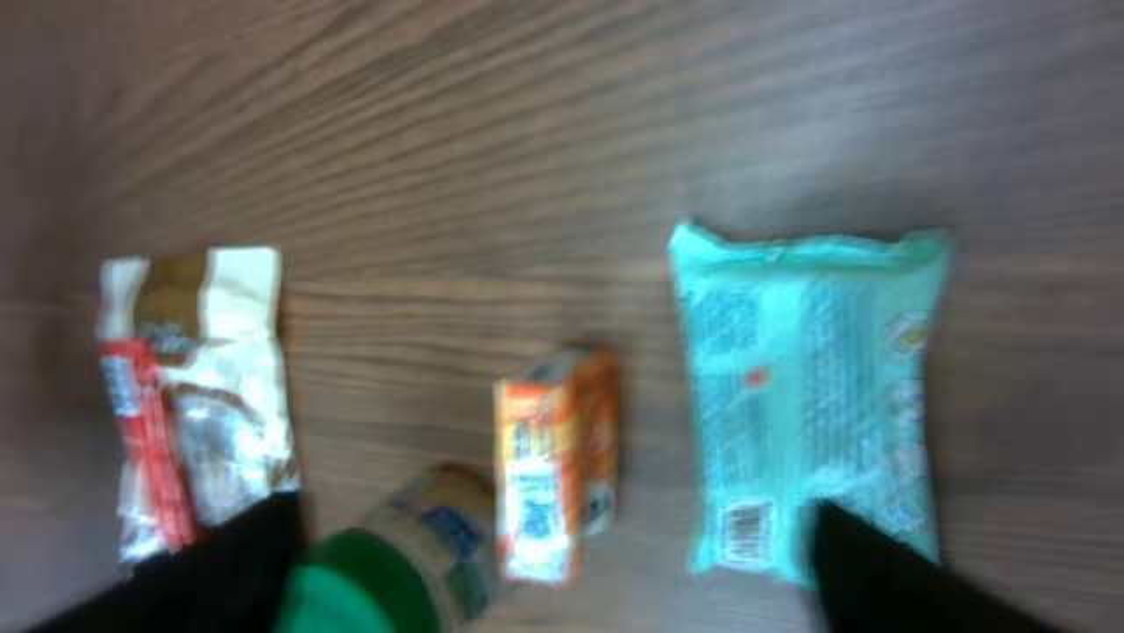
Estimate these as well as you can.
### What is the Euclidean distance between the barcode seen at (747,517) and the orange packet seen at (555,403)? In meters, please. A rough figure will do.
0.08

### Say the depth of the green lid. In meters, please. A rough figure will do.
0.19

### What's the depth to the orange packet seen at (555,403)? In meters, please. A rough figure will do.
0.18

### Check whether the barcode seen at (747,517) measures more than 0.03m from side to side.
no

